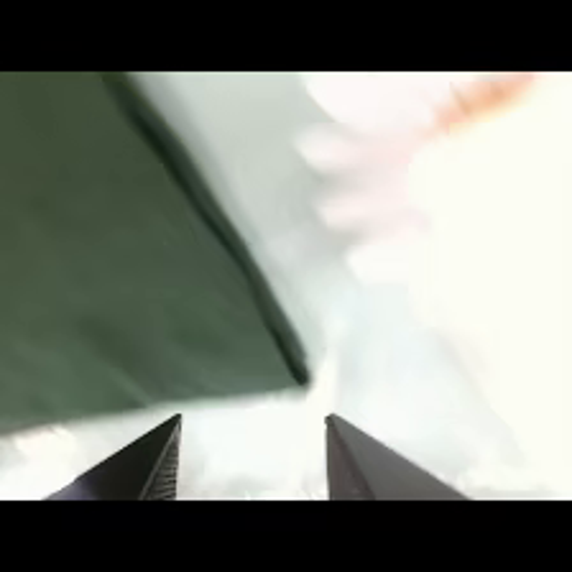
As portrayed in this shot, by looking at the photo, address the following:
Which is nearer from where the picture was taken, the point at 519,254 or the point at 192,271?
the point at 519,254

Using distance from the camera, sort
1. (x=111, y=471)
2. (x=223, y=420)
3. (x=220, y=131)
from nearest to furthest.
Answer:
(x=111, y=471)
(x=220, y=131)
(x=223, y=420)

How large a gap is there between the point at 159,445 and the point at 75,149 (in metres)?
0.133

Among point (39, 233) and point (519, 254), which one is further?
point (39, 233)

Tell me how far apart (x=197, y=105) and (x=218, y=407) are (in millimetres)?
145

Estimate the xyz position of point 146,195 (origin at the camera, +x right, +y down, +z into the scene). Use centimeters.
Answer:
(-4.0, -4.9, 23.2)

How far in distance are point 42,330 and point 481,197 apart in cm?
23.4

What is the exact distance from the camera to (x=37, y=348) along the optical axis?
32.8 centimetres

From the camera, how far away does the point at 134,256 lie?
0.254 metres

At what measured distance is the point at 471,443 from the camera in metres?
0.226

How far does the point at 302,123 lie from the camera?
0.188 m

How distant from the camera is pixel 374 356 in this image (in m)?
0.225

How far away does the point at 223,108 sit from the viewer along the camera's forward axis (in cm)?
19.9

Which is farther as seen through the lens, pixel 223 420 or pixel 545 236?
pixel 223 420

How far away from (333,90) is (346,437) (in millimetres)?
104

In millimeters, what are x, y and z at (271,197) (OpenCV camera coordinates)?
(8, -43, 208)

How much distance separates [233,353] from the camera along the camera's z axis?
26.0cm

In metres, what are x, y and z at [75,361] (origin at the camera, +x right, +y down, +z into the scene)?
(-0.094, 0.024, 0.320)

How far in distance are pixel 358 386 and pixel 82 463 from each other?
0.736 feet

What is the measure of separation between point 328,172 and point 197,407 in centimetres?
14.7

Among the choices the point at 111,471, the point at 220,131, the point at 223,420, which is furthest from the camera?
the point at 223,420

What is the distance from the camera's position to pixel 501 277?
0.184 metres

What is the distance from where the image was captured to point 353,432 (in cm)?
17.7
